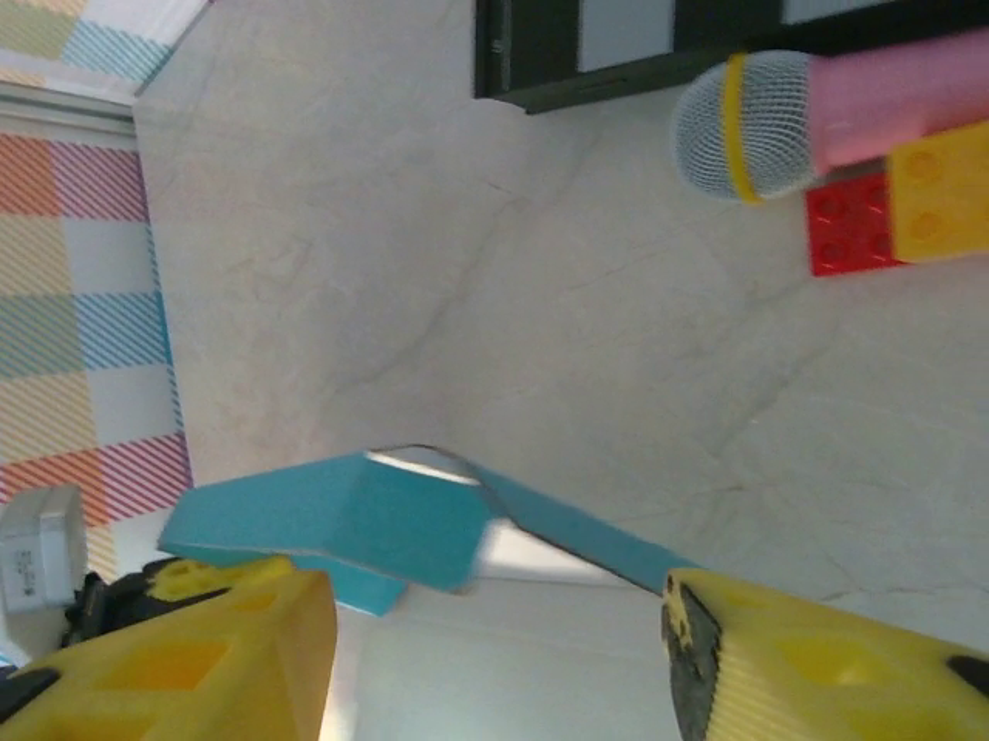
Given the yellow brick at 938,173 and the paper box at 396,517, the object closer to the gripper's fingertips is the paper box.
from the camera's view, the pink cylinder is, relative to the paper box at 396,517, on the right.
